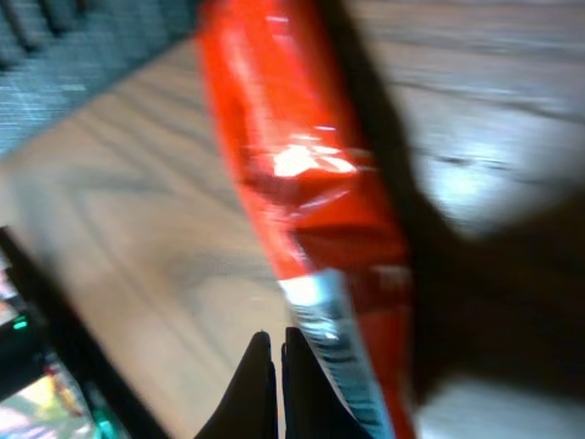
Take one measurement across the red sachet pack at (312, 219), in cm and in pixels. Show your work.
Actual size ≈ 2.3 cm
Edge pixels: (261, 239), (382, 192)
Size in pixels = √((382 - 261)² + (239 - 192)²) = 130 px
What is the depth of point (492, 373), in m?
0.060
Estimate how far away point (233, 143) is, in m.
0.070
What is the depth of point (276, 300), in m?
0.099
